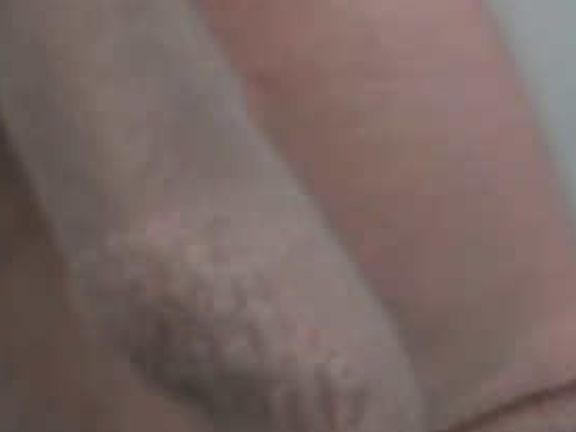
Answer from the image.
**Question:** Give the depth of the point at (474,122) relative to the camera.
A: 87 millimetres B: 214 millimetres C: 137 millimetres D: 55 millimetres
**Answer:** B

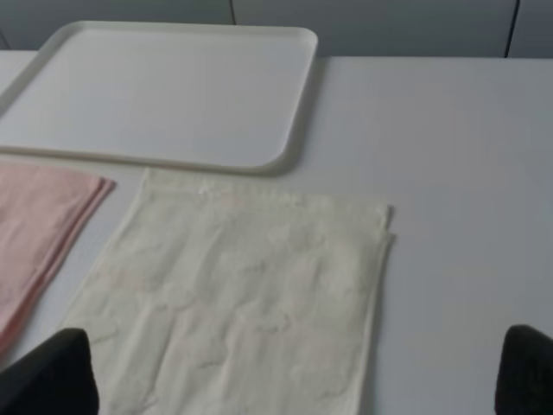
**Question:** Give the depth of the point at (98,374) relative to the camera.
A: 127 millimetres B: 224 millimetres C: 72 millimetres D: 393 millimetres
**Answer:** D

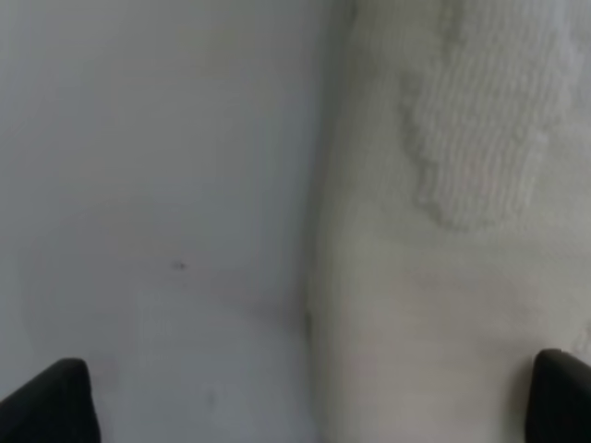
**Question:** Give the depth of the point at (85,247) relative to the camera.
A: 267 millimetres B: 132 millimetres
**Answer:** B

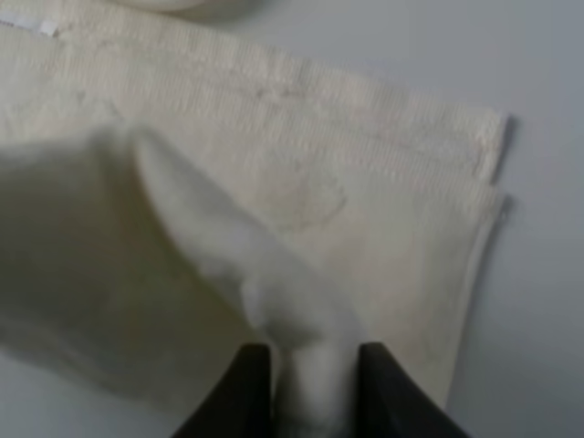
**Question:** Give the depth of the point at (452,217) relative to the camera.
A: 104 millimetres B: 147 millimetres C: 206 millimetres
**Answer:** C

